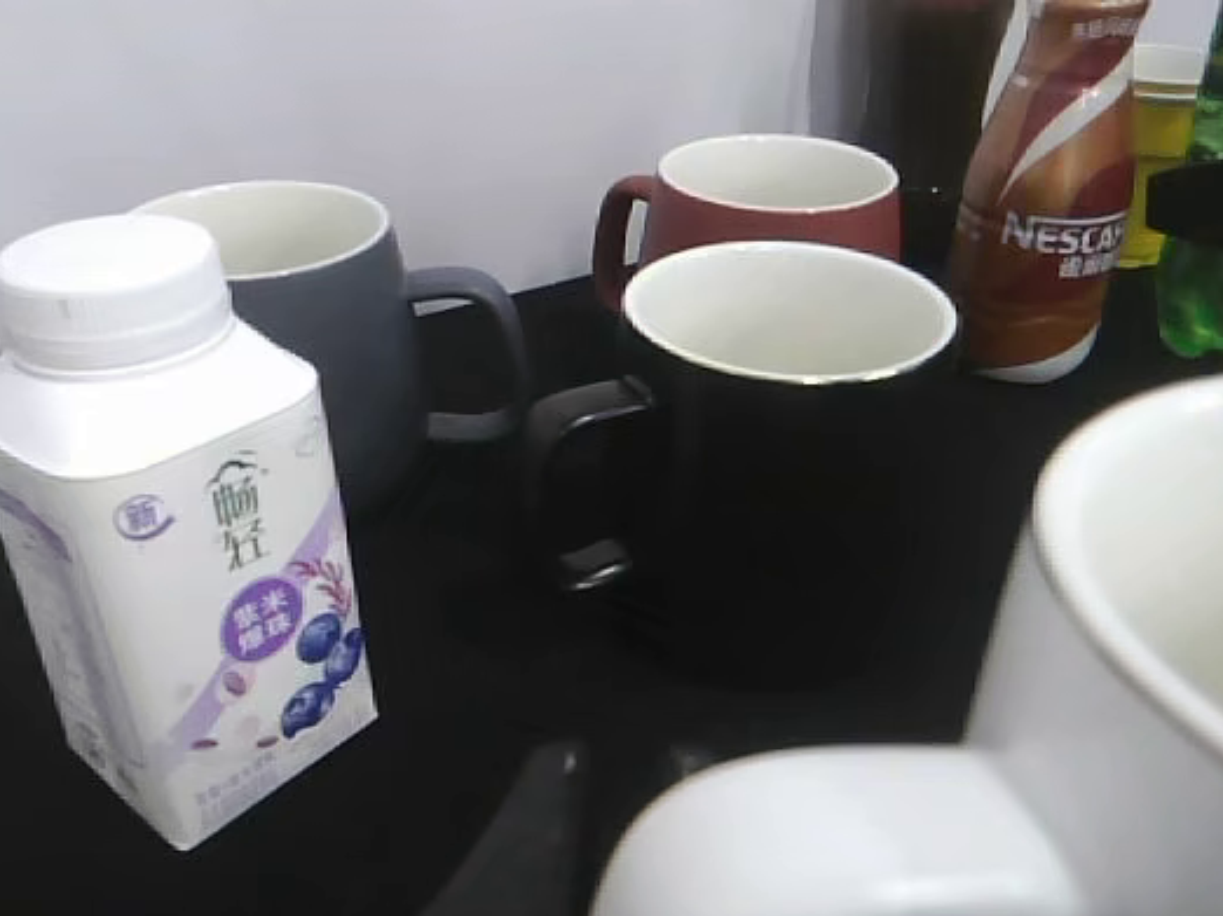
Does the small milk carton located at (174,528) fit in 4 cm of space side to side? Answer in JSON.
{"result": false}
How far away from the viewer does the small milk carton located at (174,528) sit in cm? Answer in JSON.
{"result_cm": 20.7}
